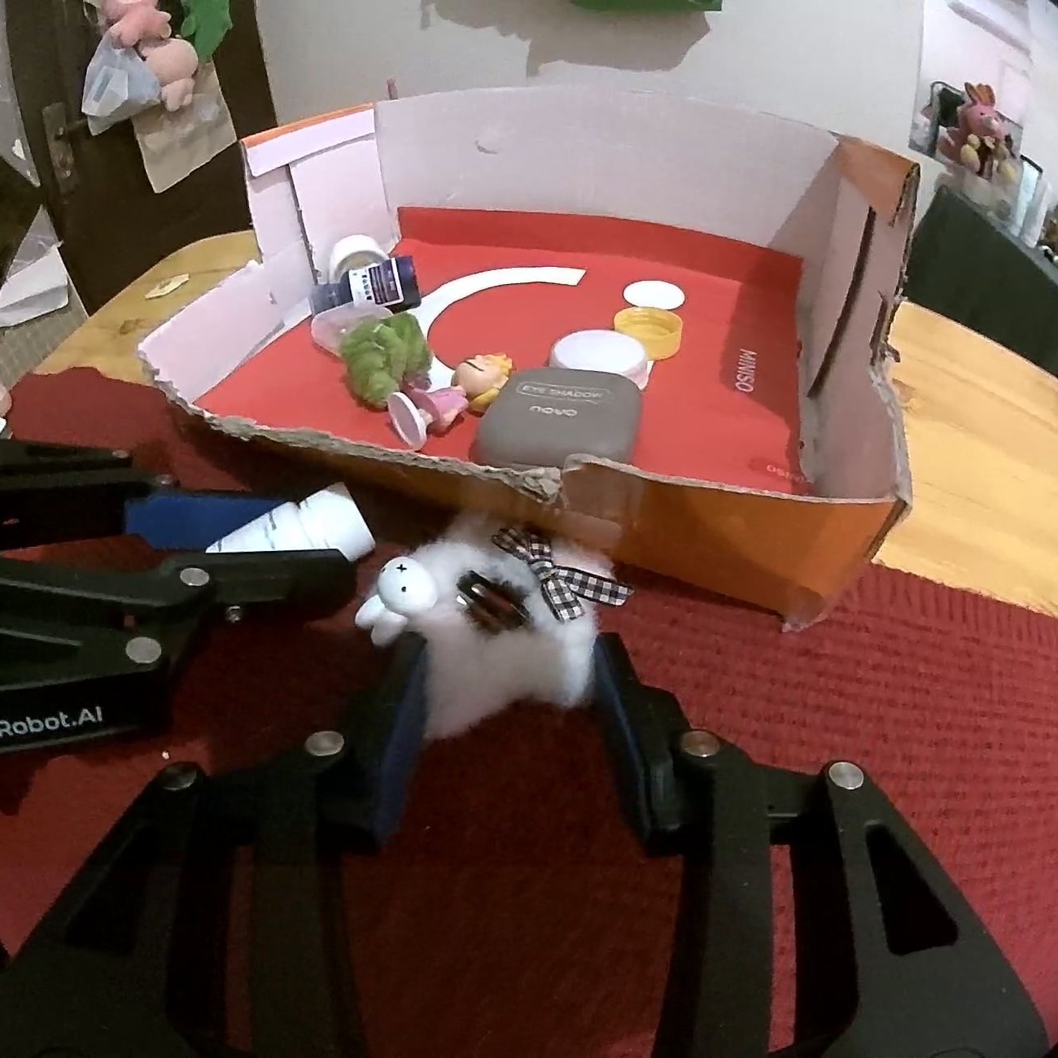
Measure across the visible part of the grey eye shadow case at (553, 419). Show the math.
Real size ≈ 5.0 cm
Opposite edges: (485, 413), (637, 427)
Apparent size = √((637 - 485)² + (427 - 413)²) = 153 px
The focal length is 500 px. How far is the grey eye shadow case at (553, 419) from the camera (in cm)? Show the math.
Distance = focal length × real size / apparent size = 500 × 5.0 / 153 = 16.3 cm
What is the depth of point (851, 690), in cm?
11.7
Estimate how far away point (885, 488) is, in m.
0.101
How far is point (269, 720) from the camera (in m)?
0.121
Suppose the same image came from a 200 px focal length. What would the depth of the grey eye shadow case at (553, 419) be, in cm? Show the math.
Distance = focal length × real size / apparent size = 200 × 5.0 / 153 = 6.5 cm
